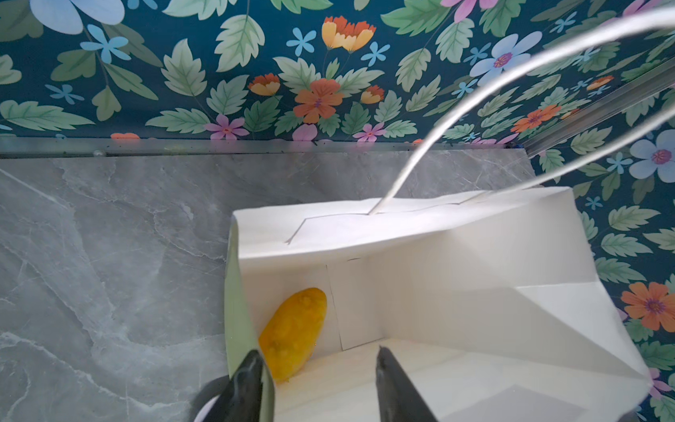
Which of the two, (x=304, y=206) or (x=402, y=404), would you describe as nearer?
(x=402, y=404)

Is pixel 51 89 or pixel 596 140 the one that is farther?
pixel 596 140

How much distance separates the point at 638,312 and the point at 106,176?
37.45 inches

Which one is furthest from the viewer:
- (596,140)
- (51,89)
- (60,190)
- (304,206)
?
(596,140)

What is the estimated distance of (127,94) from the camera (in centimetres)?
29.0

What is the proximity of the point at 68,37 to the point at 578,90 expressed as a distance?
75.3 centimetres

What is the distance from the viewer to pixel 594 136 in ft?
2.005

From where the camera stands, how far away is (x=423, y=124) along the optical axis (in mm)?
506

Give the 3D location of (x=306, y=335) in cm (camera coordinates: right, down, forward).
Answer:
(-3.6, 12.7, 29.1)

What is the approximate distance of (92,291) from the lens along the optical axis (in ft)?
0.897

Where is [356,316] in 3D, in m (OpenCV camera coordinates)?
(0.025, 0.137, 0.373)

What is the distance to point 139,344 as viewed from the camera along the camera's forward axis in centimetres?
27.7

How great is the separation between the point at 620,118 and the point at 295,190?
0.669 meters

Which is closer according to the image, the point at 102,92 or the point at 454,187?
the point at 102,92

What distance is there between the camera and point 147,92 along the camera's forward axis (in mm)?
295

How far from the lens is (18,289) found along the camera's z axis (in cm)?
25.0

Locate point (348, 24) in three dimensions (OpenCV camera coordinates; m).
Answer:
(0.010, -0.185, 0.286)

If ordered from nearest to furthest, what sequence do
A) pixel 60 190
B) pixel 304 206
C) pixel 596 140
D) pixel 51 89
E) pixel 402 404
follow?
pixel 402 404 → pixel 304 206 → pixel 51 89 → pixel 60 190 → pixel 596 140

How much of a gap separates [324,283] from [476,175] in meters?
0.402

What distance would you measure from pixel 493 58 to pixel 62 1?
481 millimetres

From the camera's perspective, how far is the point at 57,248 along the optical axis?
27.2cm

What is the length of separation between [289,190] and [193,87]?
0.565 feet

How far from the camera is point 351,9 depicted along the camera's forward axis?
0.890 feet
